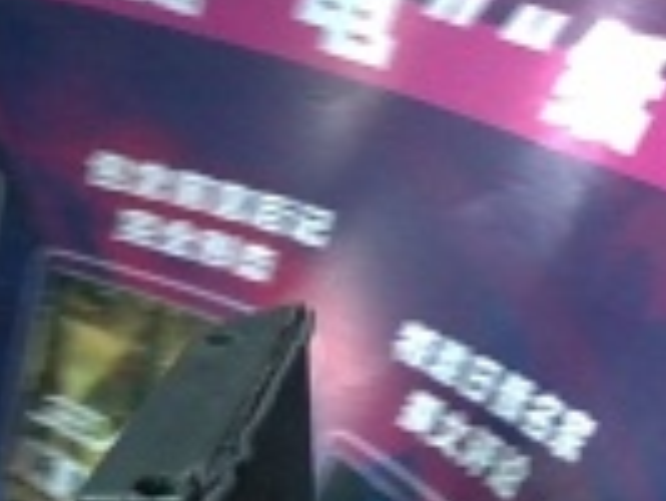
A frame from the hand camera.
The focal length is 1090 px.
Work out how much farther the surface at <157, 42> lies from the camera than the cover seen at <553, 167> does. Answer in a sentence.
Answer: The surface at <157, 42> sits 2.3 cm further back.
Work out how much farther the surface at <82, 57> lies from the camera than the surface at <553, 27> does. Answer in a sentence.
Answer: The surface at <82, 57> sits 2.5 cm further back.
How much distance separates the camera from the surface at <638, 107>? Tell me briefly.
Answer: 10.7 cm.
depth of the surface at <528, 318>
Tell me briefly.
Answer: 11.0 cm or so.
